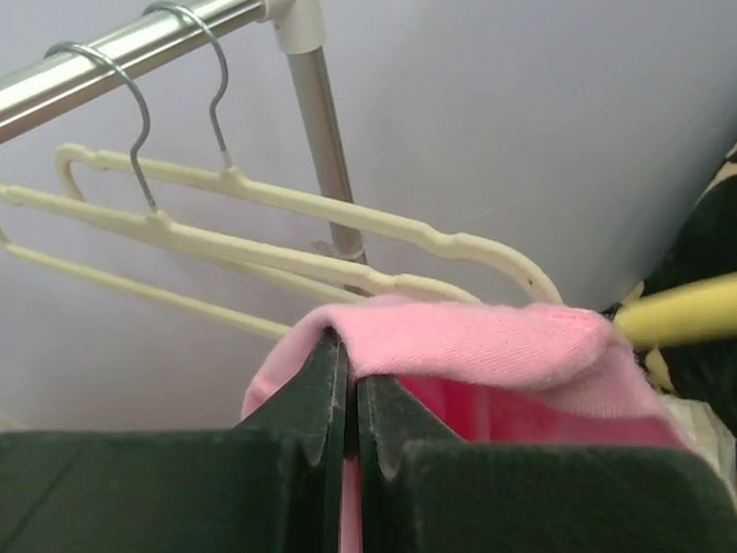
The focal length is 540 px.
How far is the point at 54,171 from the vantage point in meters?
0.432

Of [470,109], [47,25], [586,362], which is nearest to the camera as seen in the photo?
[586,362]

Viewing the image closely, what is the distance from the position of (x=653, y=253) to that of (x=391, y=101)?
1.490 feet

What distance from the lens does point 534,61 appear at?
0.514m

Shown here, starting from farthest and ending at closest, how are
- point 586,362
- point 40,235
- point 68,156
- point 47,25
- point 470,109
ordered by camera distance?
point 470,109
point 40,235
point 47,25
point 68,156
point 586,362

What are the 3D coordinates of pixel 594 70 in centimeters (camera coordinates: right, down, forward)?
(22.7, -20.6, 54.0)

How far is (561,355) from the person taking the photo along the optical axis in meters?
0.111

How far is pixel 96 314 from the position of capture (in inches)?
20.51

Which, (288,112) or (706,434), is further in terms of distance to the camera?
(706,434)

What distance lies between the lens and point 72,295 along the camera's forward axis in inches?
19.70

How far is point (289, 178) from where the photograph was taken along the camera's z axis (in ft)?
1.651

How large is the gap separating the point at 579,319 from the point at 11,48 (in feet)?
1.426

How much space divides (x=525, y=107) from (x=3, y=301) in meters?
0.534

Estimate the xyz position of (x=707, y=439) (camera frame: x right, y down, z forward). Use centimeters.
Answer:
(35.6, 17.1, 56.5)

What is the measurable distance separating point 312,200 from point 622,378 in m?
0.165

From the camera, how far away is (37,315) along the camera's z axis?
501mm

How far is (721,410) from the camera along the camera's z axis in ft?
1.775

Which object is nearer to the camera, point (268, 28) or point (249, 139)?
point (268, 28)

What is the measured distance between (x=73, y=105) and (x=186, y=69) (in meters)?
0.238

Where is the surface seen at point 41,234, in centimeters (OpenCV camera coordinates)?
(-28.5, -3.7, 45.8)

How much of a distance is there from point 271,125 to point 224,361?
27.7cm

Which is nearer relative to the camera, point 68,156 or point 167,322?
point 68,156

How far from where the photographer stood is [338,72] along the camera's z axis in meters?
0.462
